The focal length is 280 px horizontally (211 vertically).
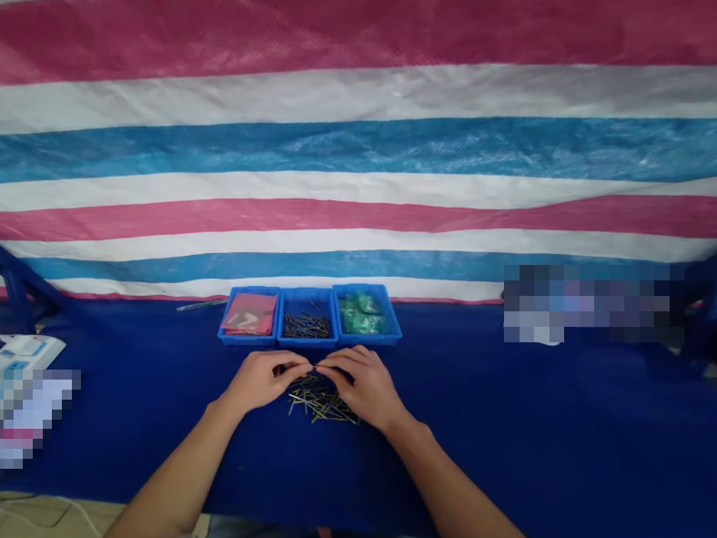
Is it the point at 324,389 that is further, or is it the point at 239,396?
the point at 324,389

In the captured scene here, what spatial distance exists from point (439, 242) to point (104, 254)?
57.9 centimetres

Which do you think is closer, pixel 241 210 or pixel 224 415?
pixel 224 415

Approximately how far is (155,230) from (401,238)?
1.371 ft

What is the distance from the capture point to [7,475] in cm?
25.6

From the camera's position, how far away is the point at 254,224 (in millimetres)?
455

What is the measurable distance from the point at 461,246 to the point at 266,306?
1.162 ft

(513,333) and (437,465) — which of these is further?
(513,333)

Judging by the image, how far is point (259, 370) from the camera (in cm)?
35.9

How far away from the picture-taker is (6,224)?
1.021 ft

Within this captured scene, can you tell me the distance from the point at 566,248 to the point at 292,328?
1.540 feet

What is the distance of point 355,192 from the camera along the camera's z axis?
42.6 centimetres

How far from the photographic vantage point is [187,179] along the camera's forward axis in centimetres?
36.8

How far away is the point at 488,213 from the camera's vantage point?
1.583ft

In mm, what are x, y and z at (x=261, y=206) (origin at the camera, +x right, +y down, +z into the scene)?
(-153, -133, 432)

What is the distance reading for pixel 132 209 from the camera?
37.0 cm

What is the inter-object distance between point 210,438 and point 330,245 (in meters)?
0.415

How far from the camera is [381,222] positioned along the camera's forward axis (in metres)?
0.482

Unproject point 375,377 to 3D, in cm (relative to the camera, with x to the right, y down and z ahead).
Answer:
(1.9, 17.9, 37.1)

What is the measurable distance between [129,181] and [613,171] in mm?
609

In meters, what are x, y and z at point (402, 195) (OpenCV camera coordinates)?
(0.053, -0.133, 0.431)
